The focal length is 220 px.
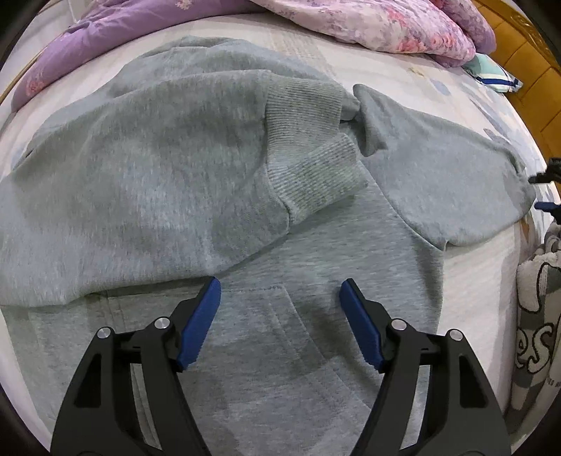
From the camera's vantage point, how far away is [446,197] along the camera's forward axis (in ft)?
0.55

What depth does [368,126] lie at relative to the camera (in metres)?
0.17

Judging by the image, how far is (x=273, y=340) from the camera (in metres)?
0.11

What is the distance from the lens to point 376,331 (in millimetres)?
73

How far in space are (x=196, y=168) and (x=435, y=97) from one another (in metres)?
0.41

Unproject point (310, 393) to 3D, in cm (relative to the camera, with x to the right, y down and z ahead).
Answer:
(1.7, 10.1, 10.2)

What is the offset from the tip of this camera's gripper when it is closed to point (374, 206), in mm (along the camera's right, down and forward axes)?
(68, -52, 16)

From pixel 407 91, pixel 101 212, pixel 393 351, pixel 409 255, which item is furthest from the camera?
pixel 407 91

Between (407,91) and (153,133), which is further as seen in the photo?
(407,91)

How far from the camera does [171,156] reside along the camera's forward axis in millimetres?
123

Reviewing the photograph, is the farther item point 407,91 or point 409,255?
point 407,91

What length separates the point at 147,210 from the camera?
10.8 cm

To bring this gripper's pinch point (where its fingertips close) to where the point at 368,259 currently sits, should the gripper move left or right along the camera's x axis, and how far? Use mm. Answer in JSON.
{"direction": "right", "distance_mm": 58}

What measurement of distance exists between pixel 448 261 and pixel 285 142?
0.18 m

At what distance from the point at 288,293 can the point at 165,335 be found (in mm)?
75

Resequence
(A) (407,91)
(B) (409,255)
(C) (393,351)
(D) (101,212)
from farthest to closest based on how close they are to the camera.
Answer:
(A) (407,91) → (B) (409,255) → (D) (101,212) → (C) (393,351)

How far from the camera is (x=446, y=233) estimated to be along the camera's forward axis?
148 mm

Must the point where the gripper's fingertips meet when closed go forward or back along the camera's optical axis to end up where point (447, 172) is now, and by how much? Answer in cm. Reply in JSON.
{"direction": "forward", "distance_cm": 5.1}

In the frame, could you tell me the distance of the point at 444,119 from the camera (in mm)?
214

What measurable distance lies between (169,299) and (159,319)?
0.04 metres

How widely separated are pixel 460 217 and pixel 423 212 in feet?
0.20

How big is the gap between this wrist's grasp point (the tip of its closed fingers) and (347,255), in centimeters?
4.6

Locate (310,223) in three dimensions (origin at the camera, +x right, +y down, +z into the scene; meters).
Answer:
(0.018, -0.003, 0.139)

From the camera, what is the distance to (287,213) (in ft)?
0.40

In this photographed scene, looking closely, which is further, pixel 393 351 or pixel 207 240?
pixel 207 240

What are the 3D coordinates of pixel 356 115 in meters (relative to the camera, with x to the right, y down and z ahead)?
(0.070, -0.107, 0.172)

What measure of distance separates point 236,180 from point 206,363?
114 millimetres
